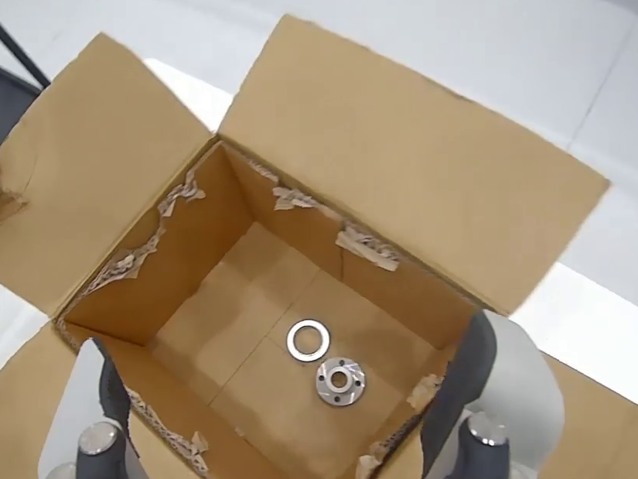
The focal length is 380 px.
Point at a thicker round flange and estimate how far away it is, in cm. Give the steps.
Location: (338, 381)
Endpoints: (315, 382), (365, 382)
Size in the image = 365 - 315 = 50 px
Physical size ≈ 5.6 cm
Distance from the camera = focal length * physical size / size in the image = 380 * 5.6 / 50 = 42.6 cm
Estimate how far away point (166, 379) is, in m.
0.42
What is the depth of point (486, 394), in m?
0.08
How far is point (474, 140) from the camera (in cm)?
28.7
